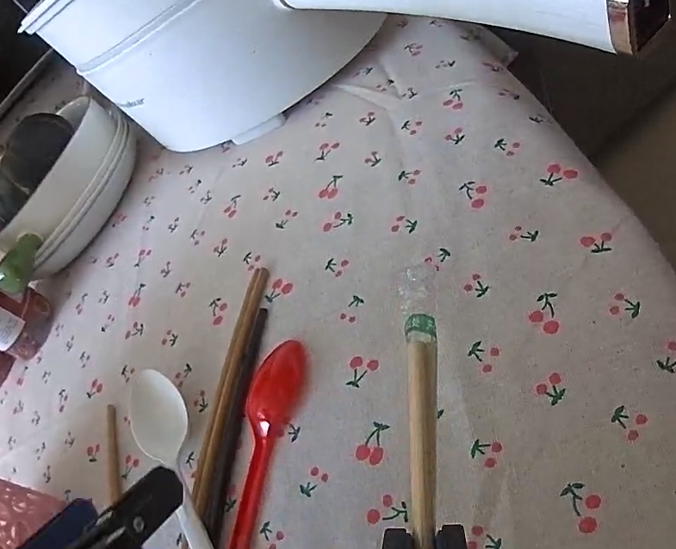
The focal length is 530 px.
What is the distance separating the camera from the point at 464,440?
18.3 cm

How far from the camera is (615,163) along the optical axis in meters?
0.56

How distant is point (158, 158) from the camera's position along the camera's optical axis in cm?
43.3

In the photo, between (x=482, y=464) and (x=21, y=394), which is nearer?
(x=482, y=464)

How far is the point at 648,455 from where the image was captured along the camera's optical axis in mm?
145

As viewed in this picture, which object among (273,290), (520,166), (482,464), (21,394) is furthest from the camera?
(21,394)

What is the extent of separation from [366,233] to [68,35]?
0.23m

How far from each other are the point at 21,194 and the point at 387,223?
30.9cm

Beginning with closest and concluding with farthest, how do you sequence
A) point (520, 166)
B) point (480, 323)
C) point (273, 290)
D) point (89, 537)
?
1. point (89, 537)
2. point (480, 323)
3. point (520, 166)
4. point (273, 290)

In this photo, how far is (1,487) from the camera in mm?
248

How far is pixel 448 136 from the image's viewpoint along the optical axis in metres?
0.28

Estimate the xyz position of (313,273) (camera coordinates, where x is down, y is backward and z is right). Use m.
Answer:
(-0.001, -0.270, -0.013)

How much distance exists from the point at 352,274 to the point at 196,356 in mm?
98

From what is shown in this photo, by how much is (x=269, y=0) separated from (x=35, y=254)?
0.836 ft

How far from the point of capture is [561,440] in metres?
0.17

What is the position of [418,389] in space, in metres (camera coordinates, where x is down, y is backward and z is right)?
(0.029, -0.129, 0.020)

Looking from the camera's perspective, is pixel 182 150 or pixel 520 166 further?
pixel 182 150

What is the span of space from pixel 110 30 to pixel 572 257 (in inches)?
11.20

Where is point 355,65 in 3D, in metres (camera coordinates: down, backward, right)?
(-0.151, -0.361, 0.007)

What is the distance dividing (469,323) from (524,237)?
0.05 meters

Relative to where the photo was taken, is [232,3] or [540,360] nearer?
[540,360]

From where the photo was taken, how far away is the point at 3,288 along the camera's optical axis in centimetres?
34.8

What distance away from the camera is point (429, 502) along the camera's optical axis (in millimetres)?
115
